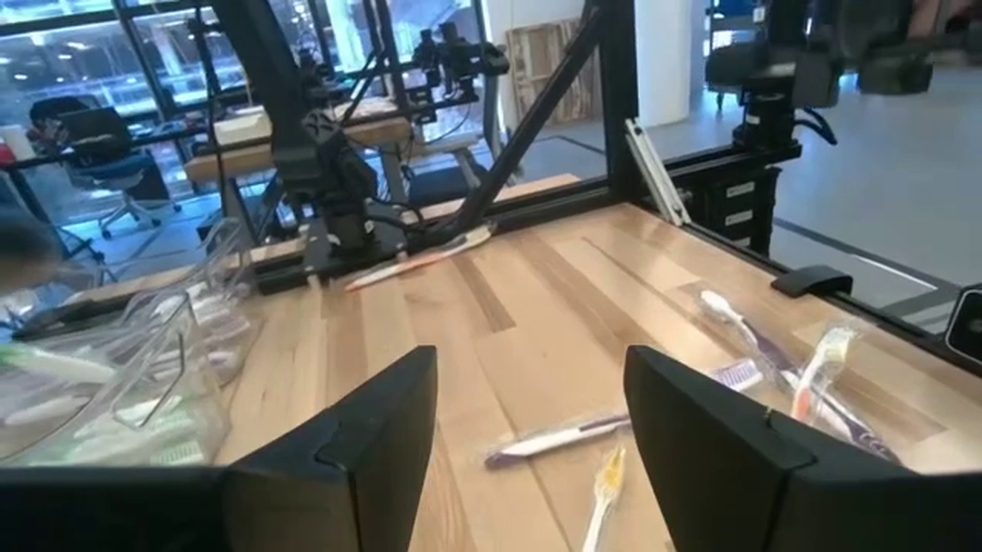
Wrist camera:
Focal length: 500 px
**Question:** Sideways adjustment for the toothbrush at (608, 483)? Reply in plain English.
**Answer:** About 5.3 centimeters to the right, I think.

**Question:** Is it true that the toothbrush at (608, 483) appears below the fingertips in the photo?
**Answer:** Yes.

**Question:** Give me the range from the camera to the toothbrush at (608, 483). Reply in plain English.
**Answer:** Roughly 27.7 centimeters.

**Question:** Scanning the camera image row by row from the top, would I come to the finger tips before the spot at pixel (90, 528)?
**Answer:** Yes.

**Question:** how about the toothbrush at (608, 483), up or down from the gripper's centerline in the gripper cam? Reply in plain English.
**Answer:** In the picture, down.

